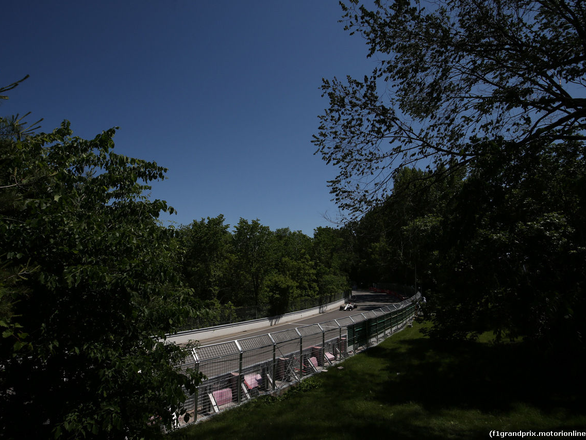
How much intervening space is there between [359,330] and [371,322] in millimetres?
1661

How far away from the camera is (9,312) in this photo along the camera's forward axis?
3009mm

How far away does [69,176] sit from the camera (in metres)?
4.71

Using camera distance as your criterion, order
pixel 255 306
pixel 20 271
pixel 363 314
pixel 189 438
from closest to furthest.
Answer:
pixel 20 271
pixel 189 438
pixel 363 314
pixel 255 306

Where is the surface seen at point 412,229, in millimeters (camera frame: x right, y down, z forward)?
(3060, 242, 8519)

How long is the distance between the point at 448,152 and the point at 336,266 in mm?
54829

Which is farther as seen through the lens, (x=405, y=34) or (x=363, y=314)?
(x=363, y=314)

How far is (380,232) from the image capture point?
8.44 m

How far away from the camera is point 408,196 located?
846cm

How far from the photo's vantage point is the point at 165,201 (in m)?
5.43

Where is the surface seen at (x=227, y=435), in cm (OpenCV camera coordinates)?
(-148, 485, 733)

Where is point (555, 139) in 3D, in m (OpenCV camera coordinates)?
(4.89, -1.50, 6.27)

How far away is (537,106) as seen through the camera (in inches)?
272

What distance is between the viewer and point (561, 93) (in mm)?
6756

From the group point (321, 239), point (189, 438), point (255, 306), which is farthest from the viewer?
point (321, 239)

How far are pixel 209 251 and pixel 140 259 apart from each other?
1245 inches

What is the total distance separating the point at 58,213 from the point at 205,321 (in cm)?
2369

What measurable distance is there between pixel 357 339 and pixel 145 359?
1391 centimetres

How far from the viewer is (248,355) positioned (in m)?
9.91

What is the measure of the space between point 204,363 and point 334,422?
11.6ft

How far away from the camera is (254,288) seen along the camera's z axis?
38.1 metres

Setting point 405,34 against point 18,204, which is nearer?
point 18,204

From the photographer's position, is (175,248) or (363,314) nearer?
(175,248)
